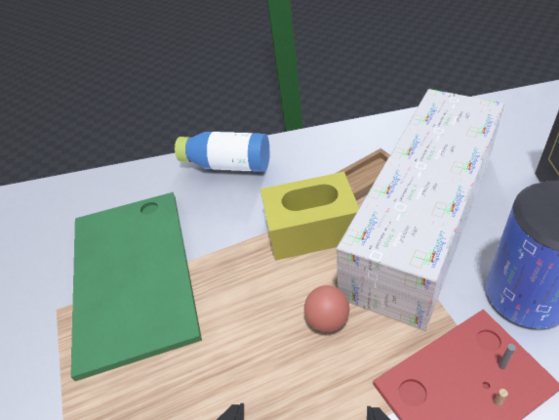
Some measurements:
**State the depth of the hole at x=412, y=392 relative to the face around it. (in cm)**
0.5 centimeters.

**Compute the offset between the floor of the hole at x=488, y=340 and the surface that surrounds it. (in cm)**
0.4 centimeters.

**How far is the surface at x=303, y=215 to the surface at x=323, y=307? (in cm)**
10.0 centimeters.

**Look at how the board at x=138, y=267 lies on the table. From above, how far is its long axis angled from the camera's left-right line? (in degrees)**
74°.

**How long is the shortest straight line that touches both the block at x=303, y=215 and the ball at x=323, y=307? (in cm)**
6.1 centimeters.

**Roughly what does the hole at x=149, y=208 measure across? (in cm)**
2.0 centimeters.

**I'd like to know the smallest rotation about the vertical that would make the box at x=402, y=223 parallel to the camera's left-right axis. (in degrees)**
61°.

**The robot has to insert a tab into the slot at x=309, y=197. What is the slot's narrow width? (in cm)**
3.0 centimeters.

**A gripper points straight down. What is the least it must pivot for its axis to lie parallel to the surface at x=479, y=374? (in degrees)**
90°.

